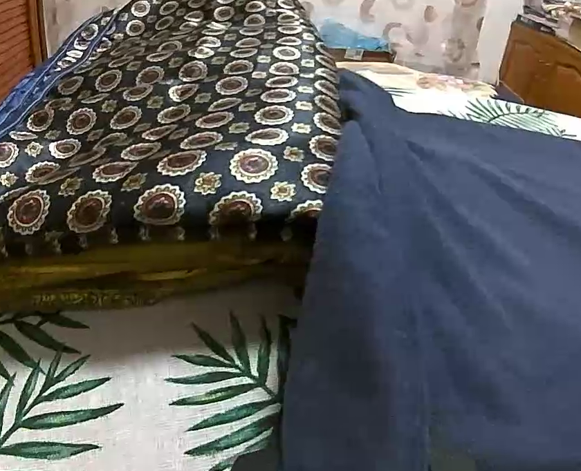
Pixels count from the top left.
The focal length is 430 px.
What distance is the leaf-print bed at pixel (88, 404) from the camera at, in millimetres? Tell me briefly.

It's 121 mm away.

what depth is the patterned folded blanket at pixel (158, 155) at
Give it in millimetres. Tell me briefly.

Roughly 135 mm from the viewpoint.

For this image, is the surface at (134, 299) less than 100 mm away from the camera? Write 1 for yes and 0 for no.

0

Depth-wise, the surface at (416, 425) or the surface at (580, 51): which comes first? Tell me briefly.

The closer one is the surface at (416, 425).

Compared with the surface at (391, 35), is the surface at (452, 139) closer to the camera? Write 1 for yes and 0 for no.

1

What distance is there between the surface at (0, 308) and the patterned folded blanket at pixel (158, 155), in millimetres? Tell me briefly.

Around 89 mm.

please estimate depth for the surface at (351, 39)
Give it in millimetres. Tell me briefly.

I'd estimate 1758 mm.

